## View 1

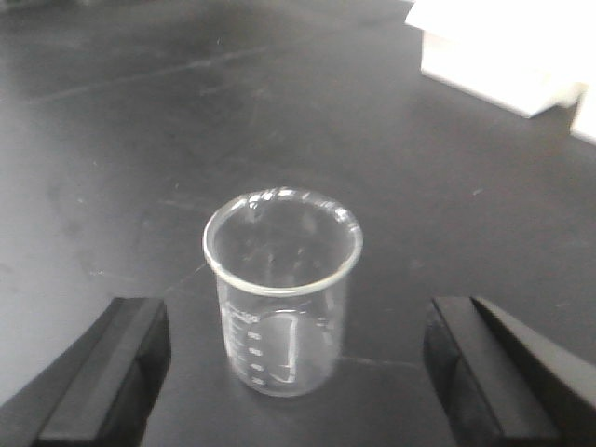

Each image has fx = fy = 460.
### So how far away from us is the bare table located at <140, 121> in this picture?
39.4cm

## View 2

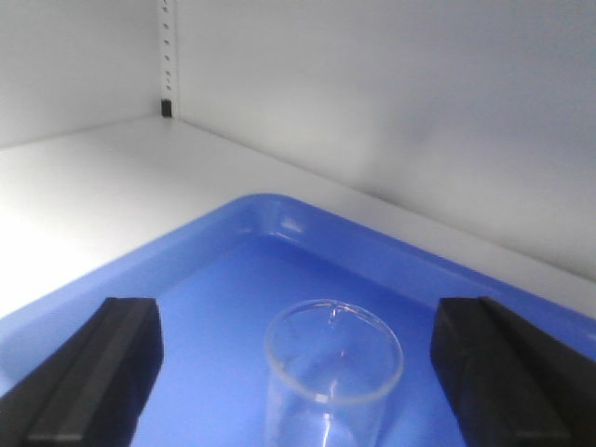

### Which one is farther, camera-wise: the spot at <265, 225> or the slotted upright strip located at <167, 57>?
The slotted upright strip located at <167, 57>

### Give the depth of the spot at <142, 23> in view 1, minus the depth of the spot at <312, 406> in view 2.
41.0cm

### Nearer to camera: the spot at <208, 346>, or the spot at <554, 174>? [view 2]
The spot at <208, 346>

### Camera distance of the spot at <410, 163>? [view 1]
34.5cm

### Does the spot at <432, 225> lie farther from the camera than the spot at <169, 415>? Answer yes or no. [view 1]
Yes

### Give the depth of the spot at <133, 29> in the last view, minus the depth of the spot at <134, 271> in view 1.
31.9cm

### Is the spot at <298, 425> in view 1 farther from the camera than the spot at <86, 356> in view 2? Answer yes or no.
Yes

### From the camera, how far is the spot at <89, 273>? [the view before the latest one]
25.4cm

